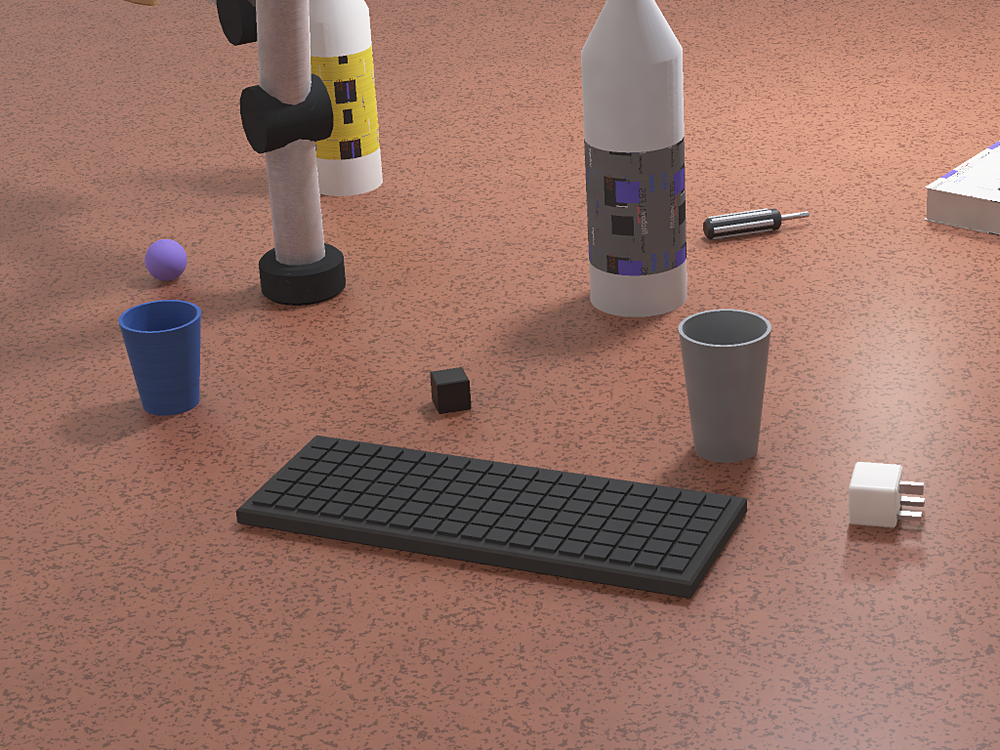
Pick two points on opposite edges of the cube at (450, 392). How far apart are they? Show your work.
True size ≈ 3.5 cm
Edges: (447, 370), (453, 411)
Size in the image = √((453 - 447)² + (411 - 370)²) = 41 px
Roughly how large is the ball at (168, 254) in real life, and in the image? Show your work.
True size ≈ 3.8 cm
Edges: (157, 277), (175, 241)
Size in the image = √((175 - 157)² + (277 - 241)²) = 40 px
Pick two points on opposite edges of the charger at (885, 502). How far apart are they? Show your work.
True size ≈ 4.8 cm
Edges: (884, 527), (889, 463)
Size in the image = √((889 - 884)² + (527 - 463)²) = 64 px
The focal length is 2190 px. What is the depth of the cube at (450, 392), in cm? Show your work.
Distance from the camera = focal length × true size / size in the image = 2190 × 3.5 / 41 = 187.0 cm
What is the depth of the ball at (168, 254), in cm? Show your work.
Distance from the camera = focal length × true size / size in the image = 2190 × 3.8 / 40 = 208.1 cm
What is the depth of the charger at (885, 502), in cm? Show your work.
Distance from the camera = focal length × true size / size in the image = 2190 × 4.8 / 64 = 164.2 cm
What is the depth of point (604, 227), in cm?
193.3
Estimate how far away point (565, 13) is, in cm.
286.6
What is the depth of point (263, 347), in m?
1.941
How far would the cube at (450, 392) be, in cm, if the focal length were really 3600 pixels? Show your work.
Distance from the camera = focal length × true size / size in the image = 3600 × 3.5 / 41 = 307.3 cm
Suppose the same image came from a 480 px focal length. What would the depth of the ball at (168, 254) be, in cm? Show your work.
Distance from the camera = focal length × true size / size in the image = 480 × 3.8 / 40 = 45.6 cm
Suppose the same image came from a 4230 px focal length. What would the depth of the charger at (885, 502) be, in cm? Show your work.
Distance from the camera = focal length × true size / size in the image = 4230 × 4.8 / 64 = 317.2 cm
